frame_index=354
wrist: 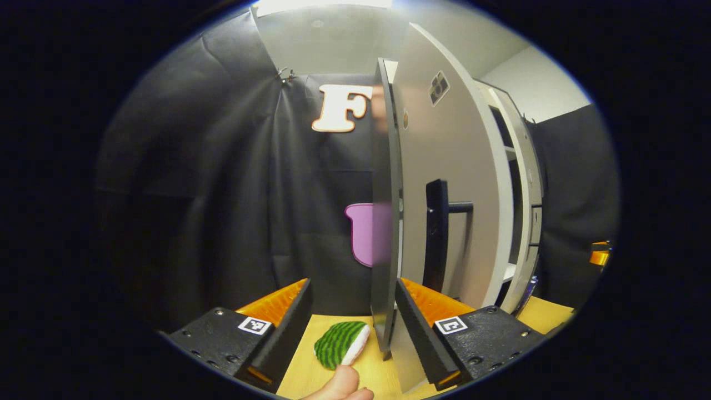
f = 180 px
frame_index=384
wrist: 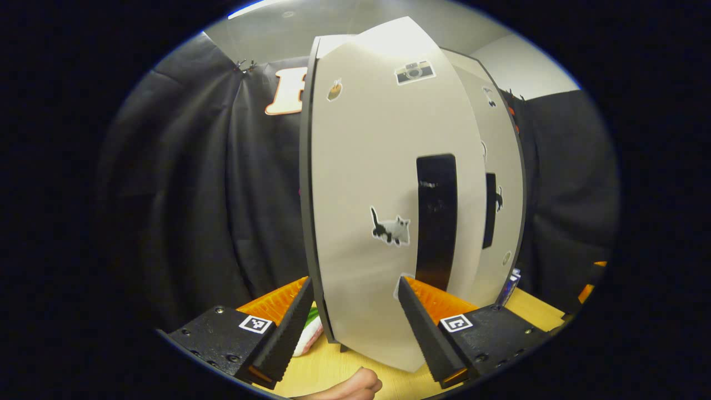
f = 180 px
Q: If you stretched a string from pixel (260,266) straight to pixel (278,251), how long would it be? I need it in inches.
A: about 4.2 inches
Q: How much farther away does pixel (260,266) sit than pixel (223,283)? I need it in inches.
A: about 6.2 inches
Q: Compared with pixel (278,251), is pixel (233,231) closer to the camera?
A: yes
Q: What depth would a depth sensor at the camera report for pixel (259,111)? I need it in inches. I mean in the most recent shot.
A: about 22.4 inches
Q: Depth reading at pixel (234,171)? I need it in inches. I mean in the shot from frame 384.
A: about 22.0 inches
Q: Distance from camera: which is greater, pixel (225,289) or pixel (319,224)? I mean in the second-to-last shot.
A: pixel (319,224)
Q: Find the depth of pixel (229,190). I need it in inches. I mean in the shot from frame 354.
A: about 16.4 inches
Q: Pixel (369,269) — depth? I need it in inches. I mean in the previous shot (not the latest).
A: about 25.9 inches
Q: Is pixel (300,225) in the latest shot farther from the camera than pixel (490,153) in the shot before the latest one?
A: yes
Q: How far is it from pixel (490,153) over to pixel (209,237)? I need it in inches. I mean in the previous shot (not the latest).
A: about 21.1 inches
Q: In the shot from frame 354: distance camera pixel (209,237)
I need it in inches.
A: about 12.9 inches
